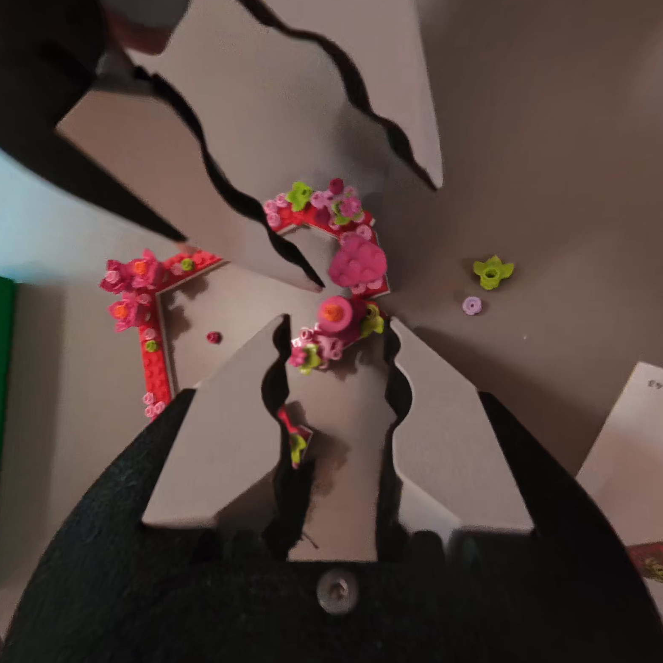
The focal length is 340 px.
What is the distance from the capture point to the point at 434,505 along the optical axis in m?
0.06

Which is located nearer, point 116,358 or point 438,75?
point 438,75

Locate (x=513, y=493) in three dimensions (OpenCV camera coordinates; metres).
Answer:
(0.036, 0.032, 0.065)

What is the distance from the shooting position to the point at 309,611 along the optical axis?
0.148 feet

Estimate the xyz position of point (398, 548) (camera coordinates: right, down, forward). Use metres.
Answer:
(0.031, 0.100, 0.149)

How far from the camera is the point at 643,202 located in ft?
0.44

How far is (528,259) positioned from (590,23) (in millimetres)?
100

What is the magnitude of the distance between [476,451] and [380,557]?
11.1cm

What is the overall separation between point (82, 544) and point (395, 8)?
0.444 ft

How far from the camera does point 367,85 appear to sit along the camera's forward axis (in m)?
0.10

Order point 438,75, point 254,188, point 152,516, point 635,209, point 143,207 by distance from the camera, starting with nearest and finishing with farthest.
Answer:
point 152,516, point 143,207, point 635,209, point 438,75, point 254,188

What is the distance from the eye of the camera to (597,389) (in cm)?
13.0

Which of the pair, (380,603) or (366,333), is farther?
(366,333)

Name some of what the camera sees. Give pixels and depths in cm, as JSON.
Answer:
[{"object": "dark pink stud", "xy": [213, 337], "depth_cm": 20.5}, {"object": "lime leaf", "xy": [493, 272], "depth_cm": 14.6}, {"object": "round pink flower", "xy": [334, 315], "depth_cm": 14.6}]

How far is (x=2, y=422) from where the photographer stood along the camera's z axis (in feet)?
0.95

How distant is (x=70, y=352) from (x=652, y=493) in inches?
13.88

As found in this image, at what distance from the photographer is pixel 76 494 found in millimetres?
242

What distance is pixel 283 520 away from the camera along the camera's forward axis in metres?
0.17
